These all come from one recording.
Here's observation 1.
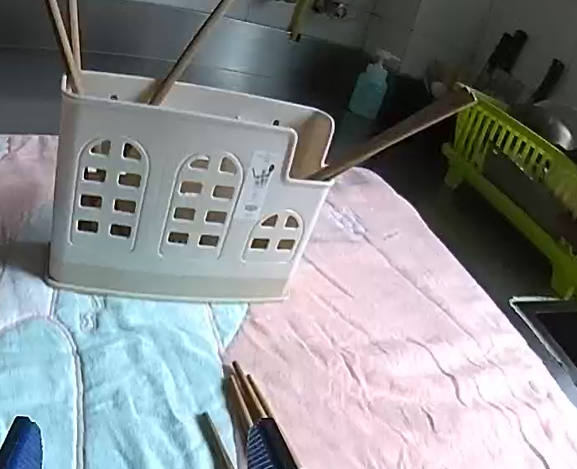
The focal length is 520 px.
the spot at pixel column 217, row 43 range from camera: 1111 millimeters.
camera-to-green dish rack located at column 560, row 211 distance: 716 millimeters.
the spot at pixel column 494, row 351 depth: 477 millimeters.
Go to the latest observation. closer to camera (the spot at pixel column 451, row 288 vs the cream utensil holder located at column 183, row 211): The cream utensil holder located at column 183, row 211.
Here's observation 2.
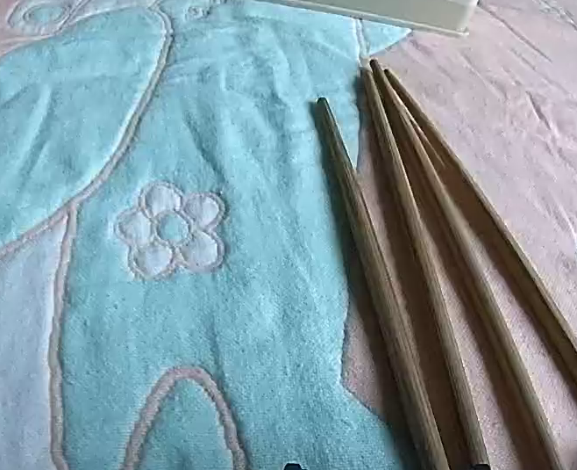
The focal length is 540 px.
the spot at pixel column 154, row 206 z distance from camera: 179 millimeters.
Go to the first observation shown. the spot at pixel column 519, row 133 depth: 793 millimeters.
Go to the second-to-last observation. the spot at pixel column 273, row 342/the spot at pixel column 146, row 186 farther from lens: The spot at pixel column 273, row 342.
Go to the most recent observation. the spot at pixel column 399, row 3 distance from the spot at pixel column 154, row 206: 209 millimeters.
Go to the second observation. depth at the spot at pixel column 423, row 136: 227 millimeters.
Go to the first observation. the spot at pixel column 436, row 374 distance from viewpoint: 411 millimeters.
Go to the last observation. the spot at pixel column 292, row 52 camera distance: 259 millimeters.
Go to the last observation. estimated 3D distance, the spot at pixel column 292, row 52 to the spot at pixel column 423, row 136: 81 millimeters.
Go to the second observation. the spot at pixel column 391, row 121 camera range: 232 millimeters.
